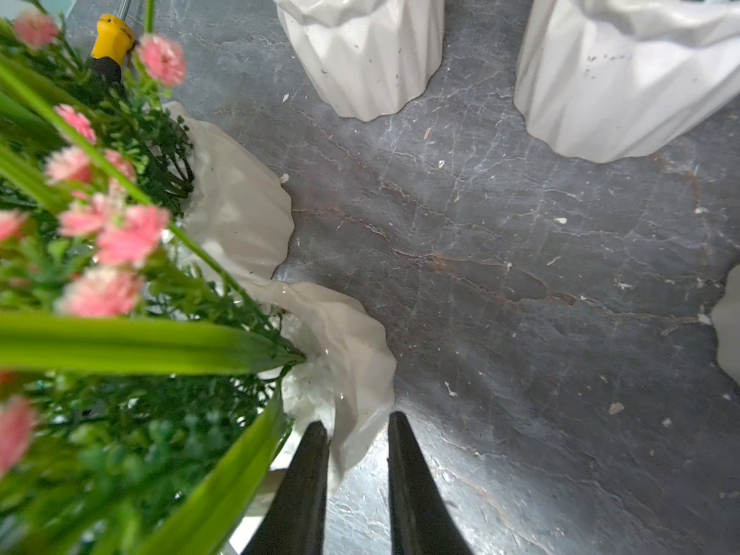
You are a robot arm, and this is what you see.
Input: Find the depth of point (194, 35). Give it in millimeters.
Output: 256 millimeters
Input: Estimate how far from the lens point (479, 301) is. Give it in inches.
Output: 6.9 inches
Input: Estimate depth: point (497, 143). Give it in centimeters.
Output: 18.4 centimeters
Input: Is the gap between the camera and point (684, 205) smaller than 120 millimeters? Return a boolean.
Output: False
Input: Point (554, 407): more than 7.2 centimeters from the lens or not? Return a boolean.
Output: True
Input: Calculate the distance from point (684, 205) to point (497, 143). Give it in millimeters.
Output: 92 millimeters
